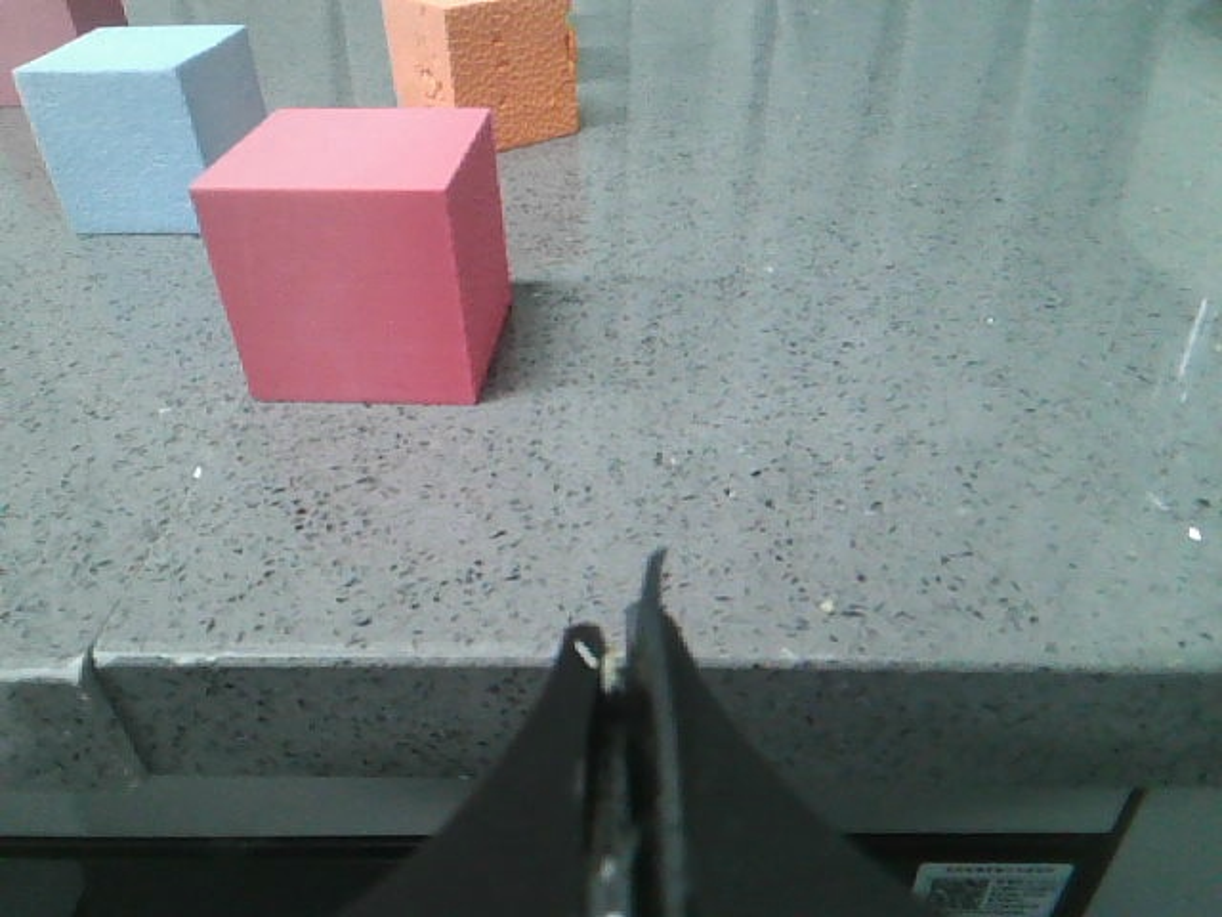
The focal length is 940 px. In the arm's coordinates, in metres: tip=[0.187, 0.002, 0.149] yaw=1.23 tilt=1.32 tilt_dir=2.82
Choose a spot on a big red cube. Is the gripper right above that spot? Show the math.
Big red cube: at (358, 255)
Where the gripper would land: (650, 896)
Gap right in the image ~ -0.063 m
Gap up in the image ~ 0.135 m
Image right, in the arm's axes = (cos(yaw), sin(yaw)) = (cos(1.23), sin(1.23)) = (0.334, 0.942)
Image up, in the arm's axes = (-sin(yaw), cos(yaw)) = (-0.942, 0.334)
Move = gap right * image right + gap up * image up = -0.063 * (0.334, 0.942) + 0.135 * (-0.942, 0.334) = (-0.148, -0.014) m
New position = tip + move = (0.187, 0.002) + (-0.148, -0.014) = (0.039, -0.012) m
Length of the move = sqrt((-0.148)**2 + (-0.014)**2) = 0.149 m
Lined up (within 0.02 m)? 0.149 >= 0.02, so no
